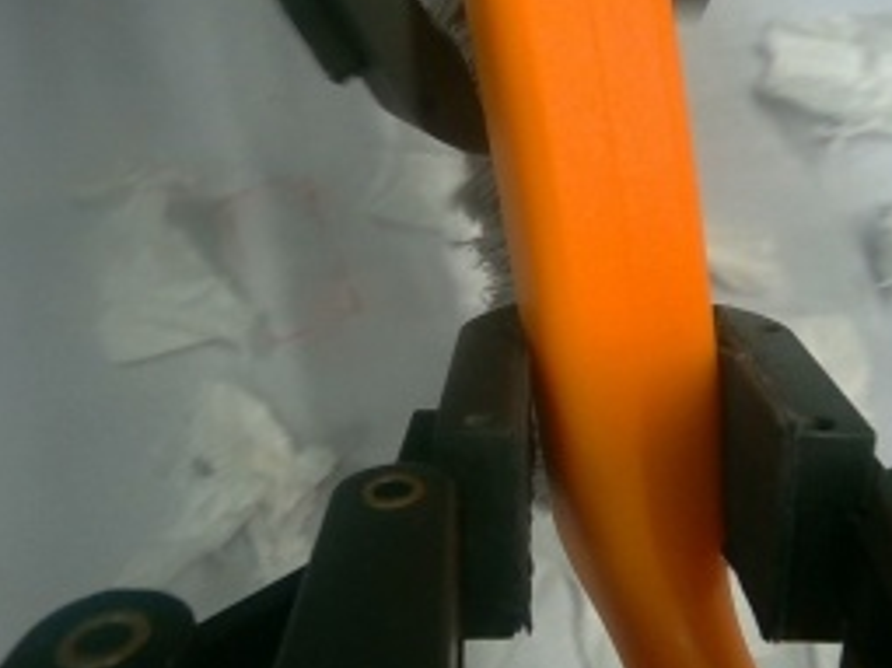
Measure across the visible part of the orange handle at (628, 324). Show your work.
True size ≈ 2.1 cm
Edge pixels: (531, 341), (710, 311)
Apparent size = sqrt((710 - 531)^2 + (341 - 311)^2) = 181 px
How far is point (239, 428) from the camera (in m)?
0.182
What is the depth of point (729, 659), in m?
0.090
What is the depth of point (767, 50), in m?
0.246
